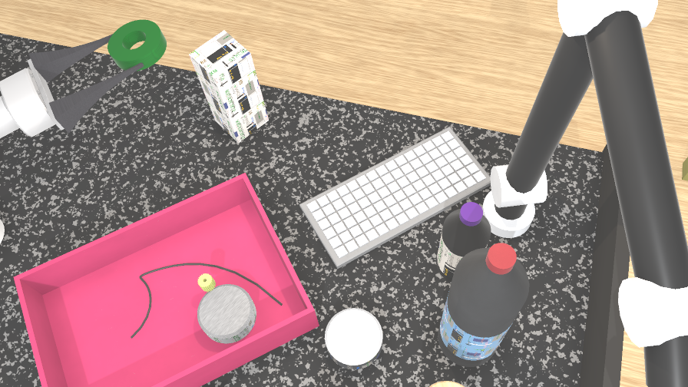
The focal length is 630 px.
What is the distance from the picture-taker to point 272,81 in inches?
81.24

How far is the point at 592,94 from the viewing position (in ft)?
6.466

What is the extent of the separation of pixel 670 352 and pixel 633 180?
15.2 cm

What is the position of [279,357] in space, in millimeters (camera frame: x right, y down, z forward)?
(-97, 246, 939)

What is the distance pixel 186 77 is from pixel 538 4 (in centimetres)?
142.8

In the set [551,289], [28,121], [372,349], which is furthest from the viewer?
[551,289]

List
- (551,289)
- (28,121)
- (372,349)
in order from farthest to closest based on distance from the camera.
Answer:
(551,289), (372,349), (28,121)

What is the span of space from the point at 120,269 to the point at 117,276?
0.040ft

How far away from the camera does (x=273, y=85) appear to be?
205.5 cm

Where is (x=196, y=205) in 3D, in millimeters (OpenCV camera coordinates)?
(-236, 19, 1007)

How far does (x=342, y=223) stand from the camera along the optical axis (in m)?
1.022

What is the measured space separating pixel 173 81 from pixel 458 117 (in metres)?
1.015

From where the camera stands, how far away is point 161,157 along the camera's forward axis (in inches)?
44.21

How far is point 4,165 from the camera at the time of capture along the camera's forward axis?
1133mm

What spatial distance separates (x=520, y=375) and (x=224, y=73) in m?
0.634

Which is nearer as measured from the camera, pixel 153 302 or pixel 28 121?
pixel 28 121

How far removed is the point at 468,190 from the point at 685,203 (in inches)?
41.48

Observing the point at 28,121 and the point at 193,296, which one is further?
the point at 193,296

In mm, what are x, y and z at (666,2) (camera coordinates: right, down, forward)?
(1100, -650, 2136)

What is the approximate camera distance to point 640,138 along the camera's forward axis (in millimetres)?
551

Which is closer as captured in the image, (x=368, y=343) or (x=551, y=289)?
(x=368, y=343)

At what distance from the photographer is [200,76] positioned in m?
1.031

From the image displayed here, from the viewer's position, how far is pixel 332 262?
1008 millimetres
